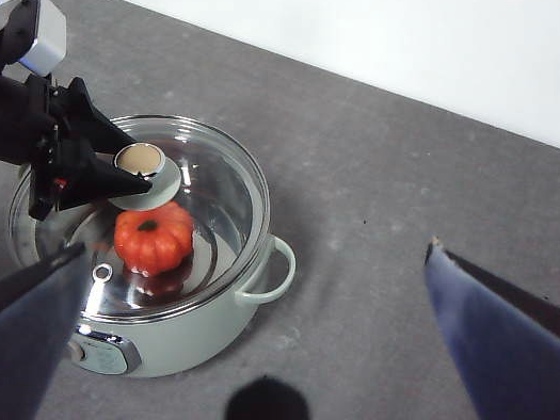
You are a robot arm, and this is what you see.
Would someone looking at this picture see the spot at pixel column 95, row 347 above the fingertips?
no

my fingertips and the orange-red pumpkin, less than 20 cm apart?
no

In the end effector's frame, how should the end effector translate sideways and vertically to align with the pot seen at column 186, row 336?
left by 6.2 cm; down by 21.8 cm

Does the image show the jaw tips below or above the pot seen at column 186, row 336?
above

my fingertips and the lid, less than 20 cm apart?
no

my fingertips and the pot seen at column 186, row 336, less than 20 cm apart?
no

